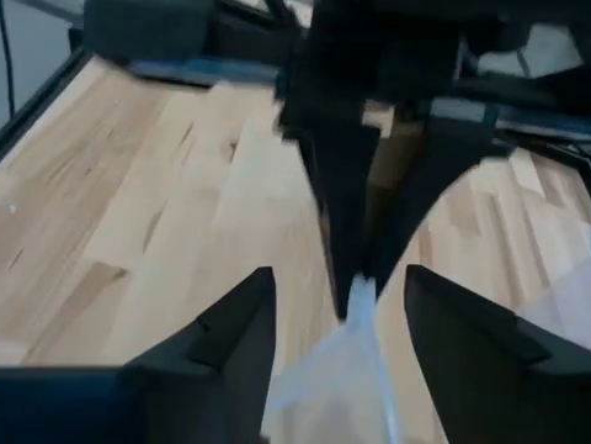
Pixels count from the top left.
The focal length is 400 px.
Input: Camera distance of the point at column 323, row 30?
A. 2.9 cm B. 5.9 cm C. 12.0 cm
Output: C. 12.0 cm
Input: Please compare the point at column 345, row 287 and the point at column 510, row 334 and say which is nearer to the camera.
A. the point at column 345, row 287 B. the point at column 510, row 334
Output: B. the point at column 510, row 334
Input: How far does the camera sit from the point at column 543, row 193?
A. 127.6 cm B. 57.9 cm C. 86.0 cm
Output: B. 57.9 cm
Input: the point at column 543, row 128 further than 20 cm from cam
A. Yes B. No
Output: B. No
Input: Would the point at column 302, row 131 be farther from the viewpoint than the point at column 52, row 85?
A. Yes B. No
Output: B. No
